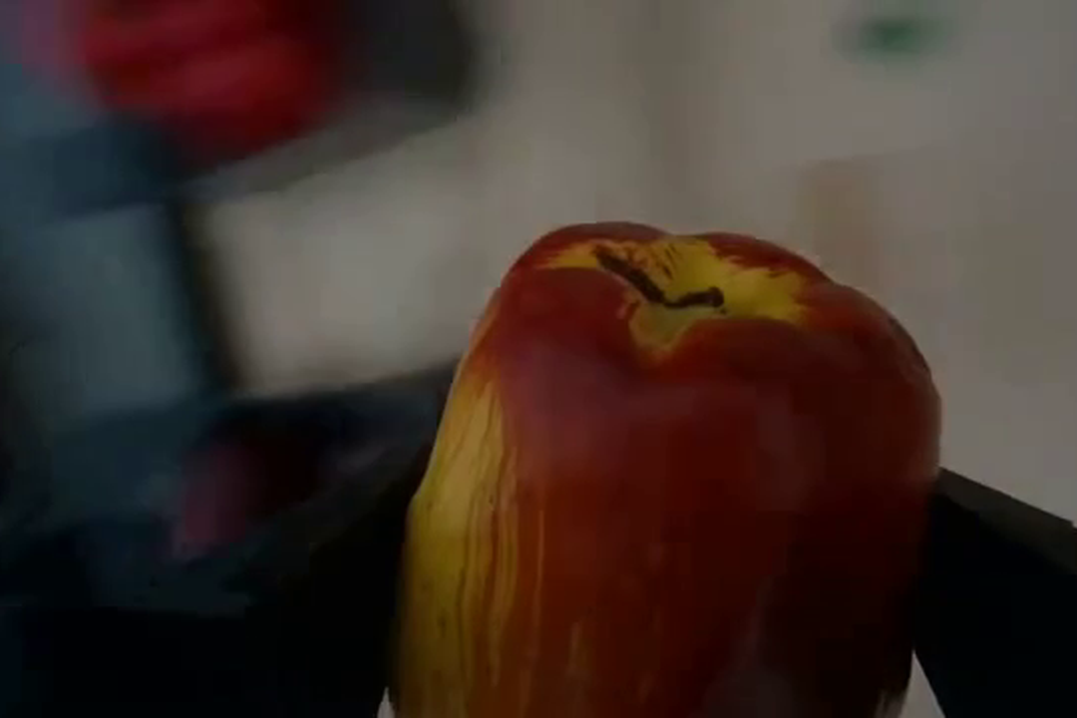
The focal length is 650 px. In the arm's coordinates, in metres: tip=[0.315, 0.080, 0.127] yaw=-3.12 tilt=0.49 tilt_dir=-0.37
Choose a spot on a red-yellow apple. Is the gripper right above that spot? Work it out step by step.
Red-yellow apple: pixel (669, 479)
Spot straight below the gripper: (661, 478)
Offset right in the picture ≈ 0.016 m
Offset up in the picture ≈ 0.015 m
Picture right, in the arm's axes = (cos(yaw), sin(yaw)) = (cos(-3.12), sin(-3.12)) = (-1.000, -0.022)
Picture up, in the arm's axes = (-sin(yaw), cos(yaw)) = (0.022, -1.000)
Move = offset right * picture right + offset up * picture up = 0.016 * (-1.000, -0.022) + 0.015 * (0.022, -1.000) = (-0.016, -0.015) m
Target = tip + move = (0.315, 0.080) + (-0.016, -0.015) = (0.299, 0.065) m
Length of the move = sqrt((-0.016)^2 + (-0.015)^2) = 0.022 m
Lined up (within 0.02 m)? 0.022 >= 0.02, so no
